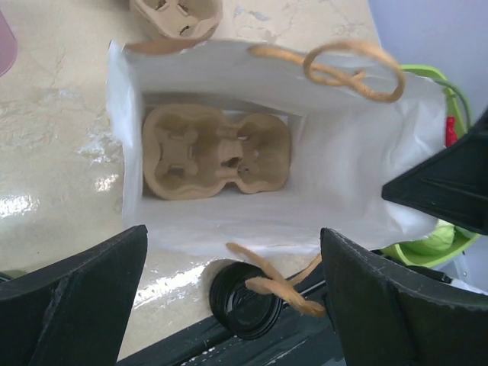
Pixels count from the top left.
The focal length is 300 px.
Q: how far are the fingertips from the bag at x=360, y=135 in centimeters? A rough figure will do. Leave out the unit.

18

